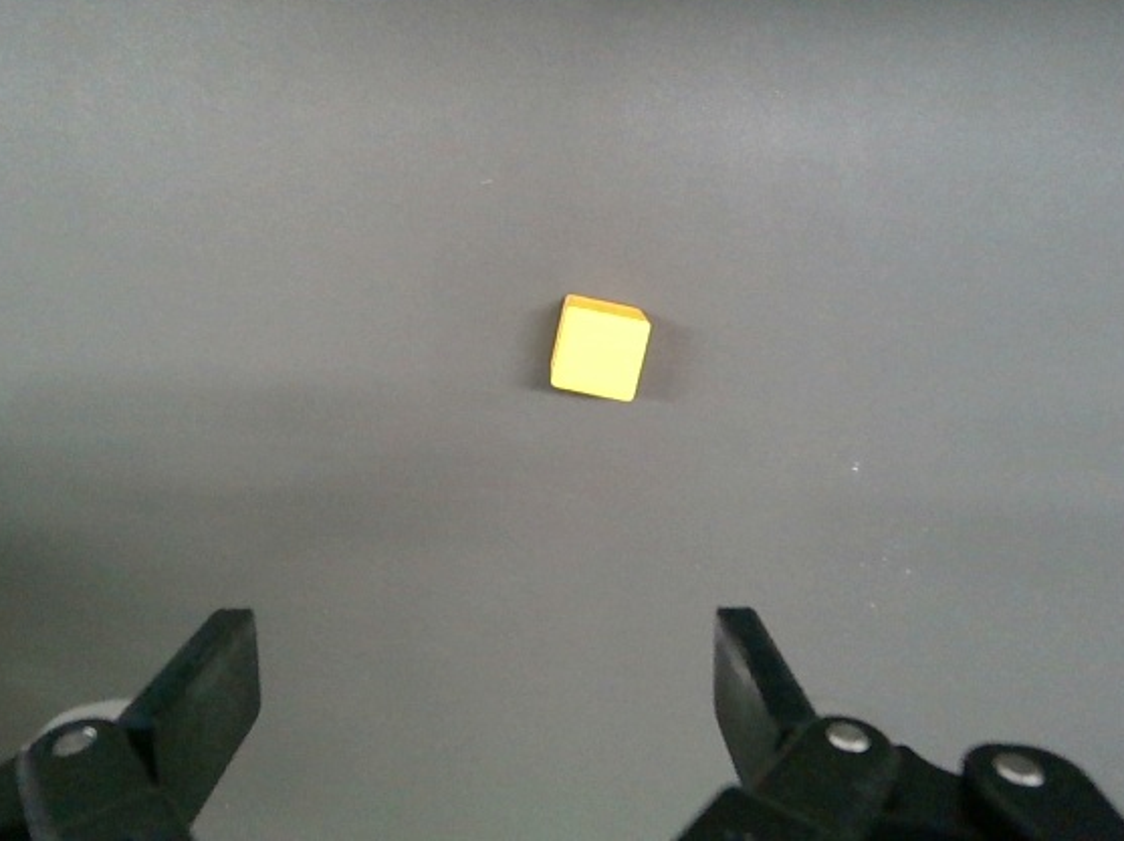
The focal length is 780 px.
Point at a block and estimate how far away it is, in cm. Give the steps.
Location: (600, 347)
Edge pixels: (591, 395), (609, 304)
Apparent size = √((609 − 591)² + (395 − 304)²) = 93 px
True size ≈ 5.5 cm
Depth = focal length × true size ÷ apparent size = 780 × 5.5 ÷ 93 = 46.1 cm
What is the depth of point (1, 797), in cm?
10.2
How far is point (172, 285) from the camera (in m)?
0.511
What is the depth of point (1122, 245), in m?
0.490
